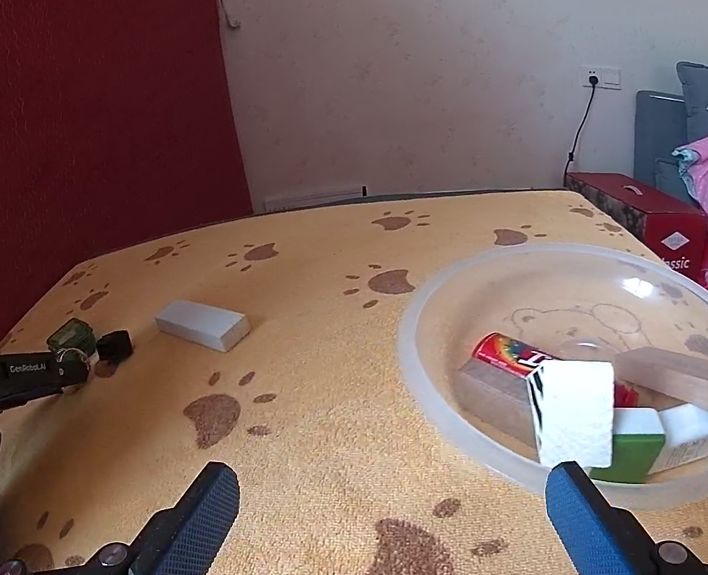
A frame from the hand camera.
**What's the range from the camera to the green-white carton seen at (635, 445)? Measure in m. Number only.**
0.132

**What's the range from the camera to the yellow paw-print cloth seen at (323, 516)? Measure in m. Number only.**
0.170

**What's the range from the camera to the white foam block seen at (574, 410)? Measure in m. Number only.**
0.139

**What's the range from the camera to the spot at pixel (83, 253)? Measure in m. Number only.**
0.643

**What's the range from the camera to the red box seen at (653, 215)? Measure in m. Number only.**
0.967

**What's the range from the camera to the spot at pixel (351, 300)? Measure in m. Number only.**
0.333

